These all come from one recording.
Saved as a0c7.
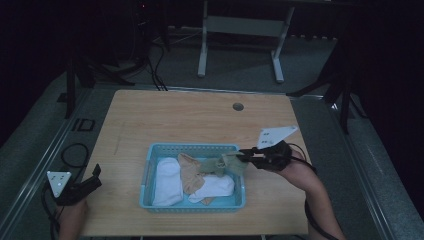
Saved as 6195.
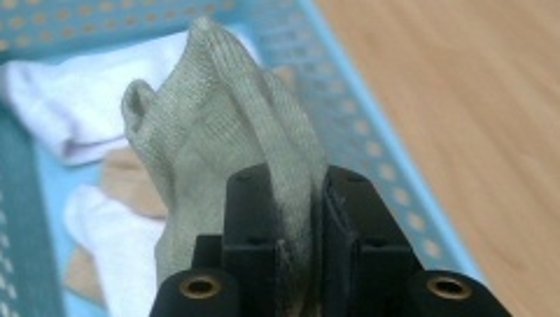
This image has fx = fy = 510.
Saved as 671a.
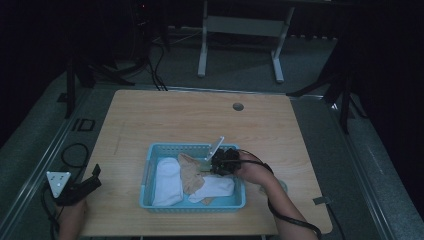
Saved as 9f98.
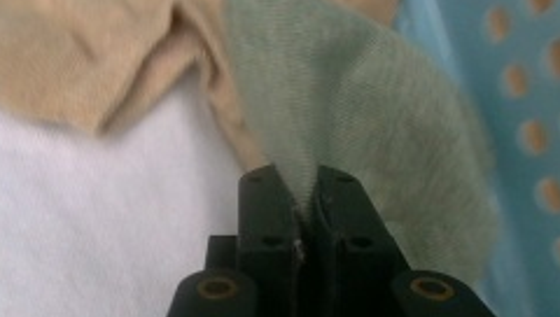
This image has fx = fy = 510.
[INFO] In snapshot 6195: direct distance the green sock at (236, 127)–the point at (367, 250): 6.6 centimeters
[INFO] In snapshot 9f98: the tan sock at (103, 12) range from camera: 11.9 centimeters
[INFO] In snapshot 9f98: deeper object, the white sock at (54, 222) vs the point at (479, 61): The point at (479, 61)
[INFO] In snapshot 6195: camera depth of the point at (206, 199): 13.2 centimeters
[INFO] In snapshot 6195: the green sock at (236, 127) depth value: 13.3 centimeters
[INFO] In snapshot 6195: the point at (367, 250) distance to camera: 7.6 centimeters
